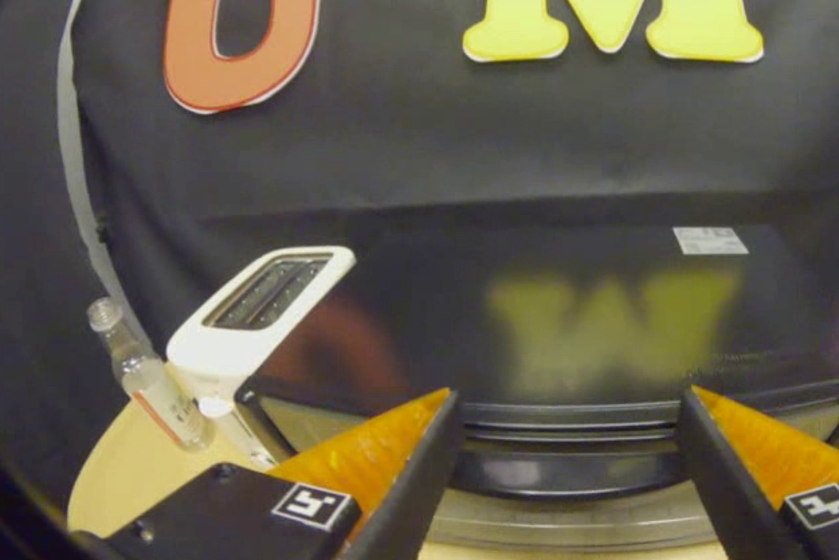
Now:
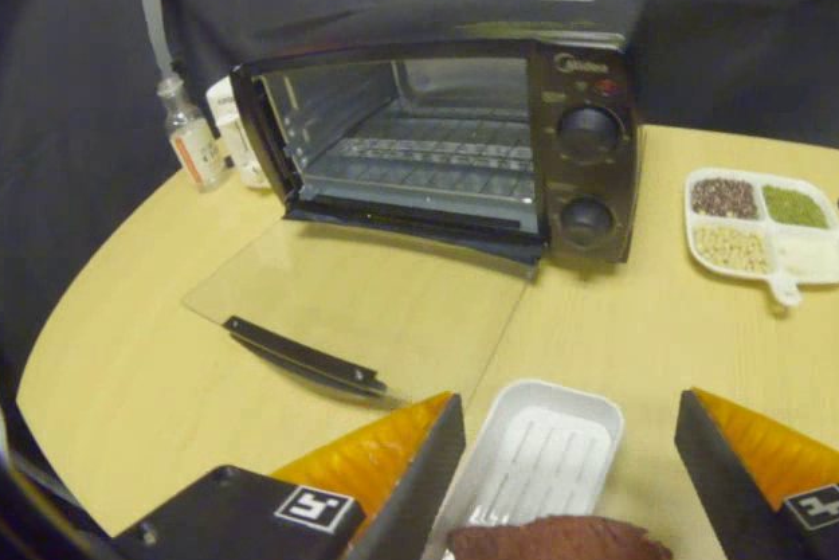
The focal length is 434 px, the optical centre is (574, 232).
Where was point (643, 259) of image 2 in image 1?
hidden
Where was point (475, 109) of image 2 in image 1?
hidden
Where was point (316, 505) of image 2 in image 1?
on the gripper
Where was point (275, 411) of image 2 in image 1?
out of view
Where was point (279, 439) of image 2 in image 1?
out of view
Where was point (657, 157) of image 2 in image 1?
hidden
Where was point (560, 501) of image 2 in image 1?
out of view
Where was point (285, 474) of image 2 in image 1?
on the gripper
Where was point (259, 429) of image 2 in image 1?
out of view
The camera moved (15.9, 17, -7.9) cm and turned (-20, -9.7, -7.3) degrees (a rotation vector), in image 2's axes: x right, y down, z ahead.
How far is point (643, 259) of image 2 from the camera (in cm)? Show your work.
In image 1: hidden, so can't triangulate
Depth by eye ≈ 35.7 cm
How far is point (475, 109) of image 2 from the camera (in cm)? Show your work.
In image 1: hidden, so can't triangulate
Depth by eye ≈ 47.8 cm
